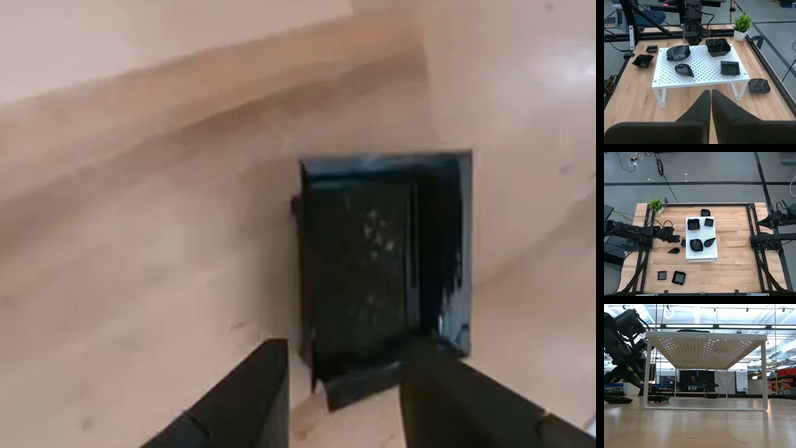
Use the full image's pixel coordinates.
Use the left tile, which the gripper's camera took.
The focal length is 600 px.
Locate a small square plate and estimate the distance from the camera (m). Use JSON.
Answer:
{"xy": [383, 270], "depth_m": 0.163}

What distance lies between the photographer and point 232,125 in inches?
5.52

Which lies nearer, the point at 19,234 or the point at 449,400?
the point at 449,400

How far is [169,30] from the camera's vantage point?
0.129m

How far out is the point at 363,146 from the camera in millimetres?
166

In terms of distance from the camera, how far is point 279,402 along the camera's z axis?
8.1 centimetres

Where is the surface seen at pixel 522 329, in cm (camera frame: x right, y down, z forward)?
(8.5, 4.0, 22.5)

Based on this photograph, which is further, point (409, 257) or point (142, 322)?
point (409, 257)

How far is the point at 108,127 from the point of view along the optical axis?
122 mm

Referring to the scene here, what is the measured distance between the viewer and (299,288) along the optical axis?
0.155 meters

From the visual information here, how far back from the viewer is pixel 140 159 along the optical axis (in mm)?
127

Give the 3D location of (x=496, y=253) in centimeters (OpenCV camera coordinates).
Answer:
(6.9, 1.1, 21.0)

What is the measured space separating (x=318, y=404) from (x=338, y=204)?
56 mm

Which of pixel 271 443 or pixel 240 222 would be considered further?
pixel 240 222

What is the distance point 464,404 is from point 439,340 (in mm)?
100

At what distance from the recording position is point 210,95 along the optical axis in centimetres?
13.6

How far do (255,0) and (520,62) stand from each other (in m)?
0.109

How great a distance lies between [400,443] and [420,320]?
0.144 ft
